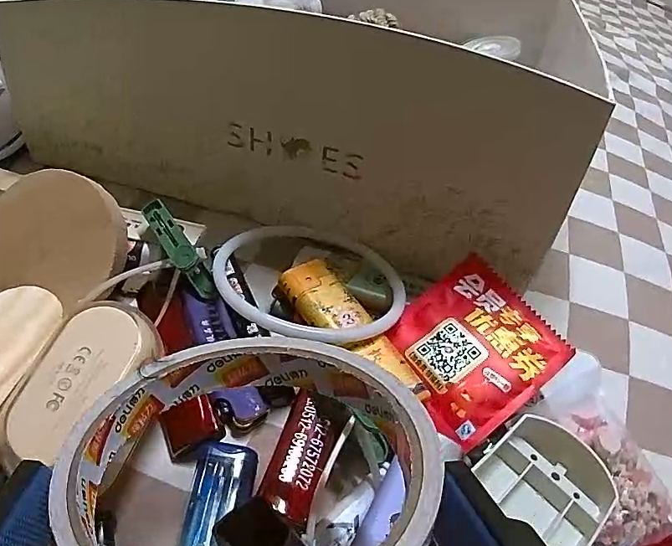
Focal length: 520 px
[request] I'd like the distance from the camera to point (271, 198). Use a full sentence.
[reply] In this image, the depth of point (271, 198) is roughly 24.8 cm.
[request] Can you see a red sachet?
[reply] Yes
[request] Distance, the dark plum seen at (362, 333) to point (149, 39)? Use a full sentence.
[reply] I can't find the dark plum in this picture.
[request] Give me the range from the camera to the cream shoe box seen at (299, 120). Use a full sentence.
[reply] Seen from the camera, the cream shoe box seen at (299, 120) lies at a depth of 21.2 cm.
